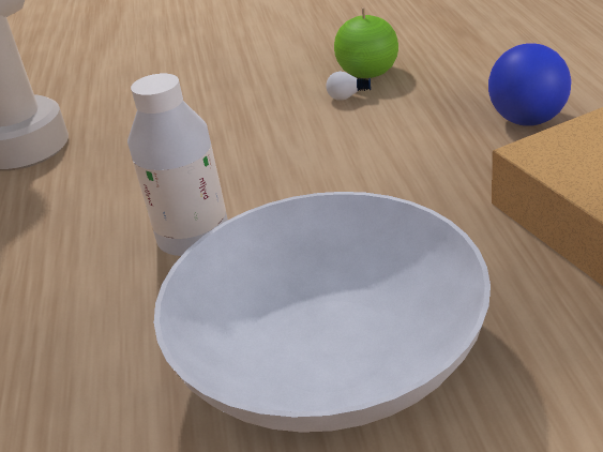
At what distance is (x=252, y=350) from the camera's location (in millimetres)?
460

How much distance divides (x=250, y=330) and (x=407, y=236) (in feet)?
0.370

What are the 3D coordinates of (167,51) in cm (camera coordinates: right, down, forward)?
(-14.3, -18.6, 84.9)

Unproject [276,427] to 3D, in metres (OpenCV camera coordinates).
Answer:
(-0.011, 0.096, 0.375)

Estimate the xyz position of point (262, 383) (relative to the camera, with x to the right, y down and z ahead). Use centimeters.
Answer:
(-2.1, 8.7, 43.7)

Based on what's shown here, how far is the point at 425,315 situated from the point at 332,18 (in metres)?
0.507

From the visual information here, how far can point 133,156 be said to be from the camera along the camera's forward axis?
0.517 metres

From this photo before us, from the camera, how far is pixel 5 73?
647mm

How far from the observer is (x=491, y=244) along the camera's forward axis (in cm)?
51.7

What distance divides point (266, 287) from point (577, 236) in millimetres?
197

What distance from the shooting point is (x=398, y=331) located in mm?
457

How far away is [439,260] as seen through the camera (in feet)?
1.535

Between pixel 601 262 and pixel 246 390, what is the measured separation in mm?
224

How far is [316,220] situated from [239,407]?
16.9 cm

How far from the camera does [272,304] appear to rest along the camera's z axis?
48.9 cm

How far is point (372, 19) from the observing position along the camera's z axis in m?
0.714

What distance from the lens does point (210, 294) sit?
1.560 feet
